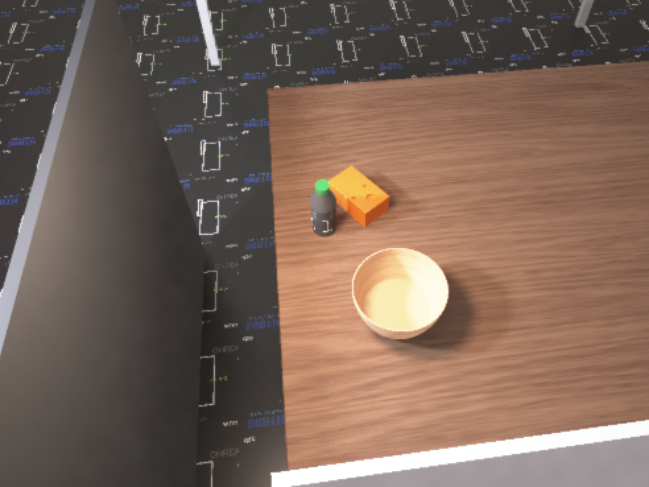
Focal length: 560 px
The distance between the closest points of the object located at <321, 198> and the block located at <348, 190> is 3.9 cm.
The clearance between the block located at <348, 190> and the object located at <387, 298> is 12.7 cm.
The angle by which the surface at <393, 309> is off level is 0 degrees.
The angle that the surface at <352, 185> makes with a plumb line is 90 degrees.
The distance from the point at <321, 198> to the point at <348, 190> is 12.1 cm.
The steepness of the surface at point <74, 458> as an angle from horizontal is 90 degrees.
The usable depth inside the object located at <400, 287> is 7.8 cm.
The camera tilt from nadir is 35 degrees.
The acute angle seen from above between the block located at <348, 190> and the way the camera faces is 38 degrees.
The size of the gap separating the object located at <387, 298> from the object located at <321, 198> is 13.8 cm.
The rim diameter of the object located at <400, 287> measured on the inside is 17.9 cm.
